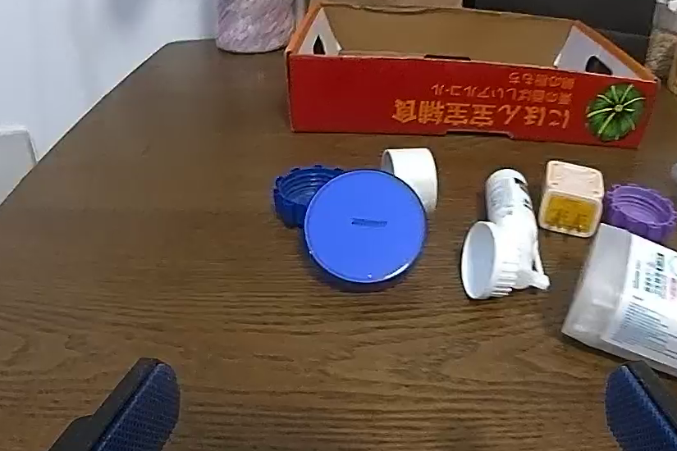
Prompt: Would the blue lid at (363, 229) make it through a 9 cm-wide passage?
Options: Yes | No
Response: Yes

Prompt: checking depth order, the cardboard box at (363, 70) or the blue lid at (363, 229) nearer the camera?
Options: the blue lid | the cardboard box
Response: the blue lid

